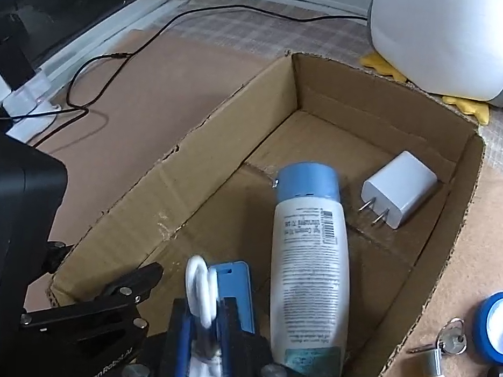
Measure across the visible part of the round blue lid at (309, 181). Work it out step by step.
Physical span ≈ 4.2 cm
Endpoints: (275, 182), (338, 181)
Span in the image = √((338 - 275)² + (182 - 181)²) = 63 px
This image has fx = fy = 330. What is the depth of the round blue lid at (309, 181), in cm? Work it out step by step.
Distance from the camera = focal length × physical span / span in the image = 330 × 4.2 / 63 = 22.0 cm
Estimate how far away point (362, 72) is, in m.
0.21
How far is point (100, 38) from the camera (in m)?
0.44
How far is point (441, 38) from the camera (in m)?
0.20
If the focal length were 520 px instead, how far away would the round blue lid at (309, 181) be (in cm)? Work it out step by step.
Distance from the camera = focal length × physical span / span in the image = 520 × 4.2 / 63 = 34.7 cm
